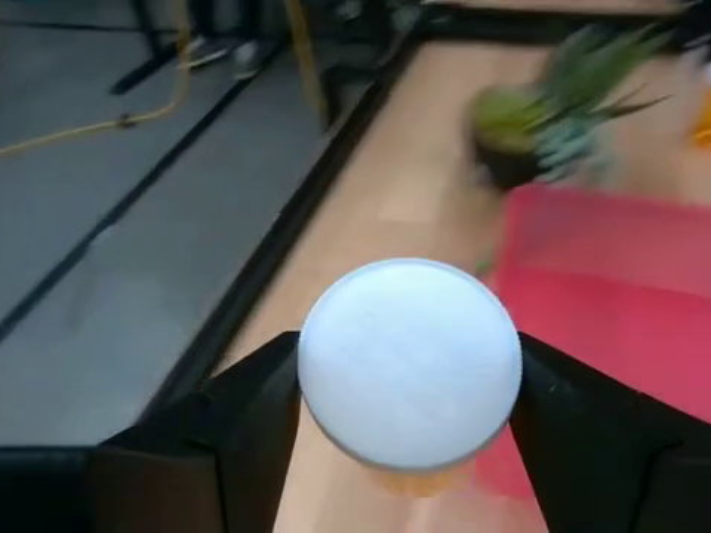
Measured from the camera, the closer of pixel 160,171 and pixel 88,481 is pixel 88,481.
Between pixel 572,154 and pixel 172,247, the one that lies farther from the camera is pixel 172,247.
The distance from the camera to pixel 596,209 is 307 millimetres.
